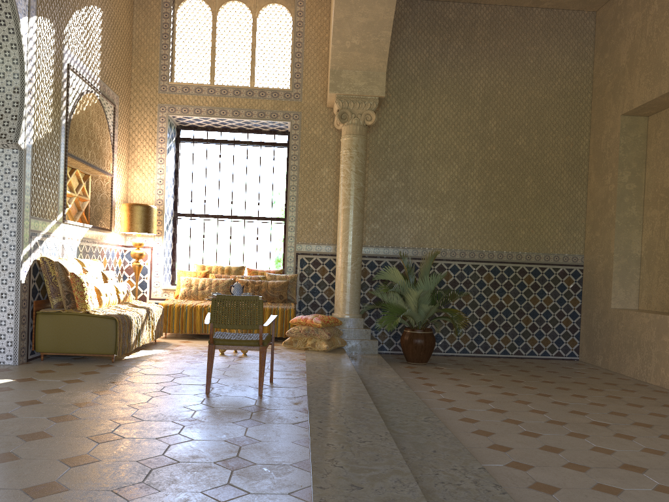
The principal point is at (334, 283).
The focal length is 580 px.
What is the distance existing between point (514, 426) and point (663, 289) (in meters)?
6.38

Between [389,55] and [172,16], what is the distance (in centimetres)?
510

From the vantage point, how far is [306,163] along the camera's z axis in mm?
13494

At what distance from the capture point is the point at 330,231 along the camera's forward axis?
13562 millimetres

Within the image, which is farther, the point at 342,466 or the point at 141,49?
the point at 141,49

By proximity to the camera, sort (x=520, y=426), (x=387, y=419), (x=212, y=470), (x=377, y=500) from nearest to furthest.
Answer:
(x=377, y=500) → (x=212, y=470) → (x=387, y=419) → (x=520, y=426)

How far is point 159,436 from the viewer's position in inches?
205

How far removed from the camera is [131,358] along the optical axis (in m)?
9.37

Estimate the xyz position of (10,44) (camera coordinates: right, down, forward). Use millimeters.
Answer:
(-4547, -3352, 8109)

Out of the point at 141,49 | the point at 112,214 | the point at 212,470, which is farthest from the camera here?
the point at 141,49

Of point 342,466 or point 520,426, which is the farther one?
point 520,426

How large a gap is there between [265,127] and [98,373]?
807 cm

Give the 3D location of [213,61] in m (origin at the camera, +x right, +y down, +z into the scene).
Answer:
(-2.84, -5.19, 13.55)

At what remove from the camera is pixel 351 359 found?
1151 centimetres

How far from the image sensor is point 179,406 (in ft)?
20.7

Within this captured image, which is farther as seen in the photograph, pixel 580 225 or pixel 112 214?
pixel 580 225

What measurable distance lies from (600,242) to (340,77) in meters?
6.92

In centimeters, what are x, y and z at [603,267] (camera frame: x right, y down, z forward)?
(605, -35, 1298)

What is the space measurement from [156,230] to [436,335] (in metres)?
6.84

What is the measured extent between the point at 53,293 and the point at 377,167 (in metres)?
7.65

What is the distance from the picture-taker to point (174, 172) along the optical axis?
46.6 ft

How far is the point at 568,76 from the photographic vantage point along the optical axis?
13.8m

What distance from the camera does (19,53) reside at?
8137mm
